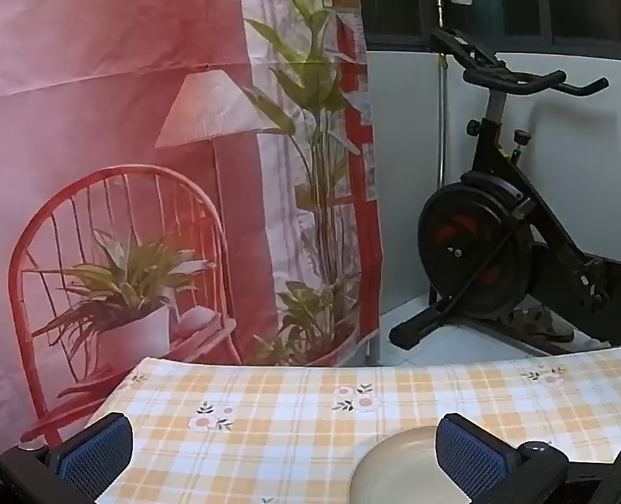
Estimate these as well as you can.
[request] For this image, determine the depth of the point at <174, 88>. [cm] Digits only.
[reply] 72.3
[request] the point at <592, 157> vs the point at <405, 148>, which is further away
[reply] point at <405, 148>
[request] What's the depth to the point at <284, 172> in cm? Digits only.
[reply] 95.6
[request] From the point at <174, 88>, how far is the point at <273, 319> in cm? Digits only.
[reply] 52.1
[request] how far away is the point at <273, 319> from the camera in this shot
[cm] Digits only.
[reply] 100.4
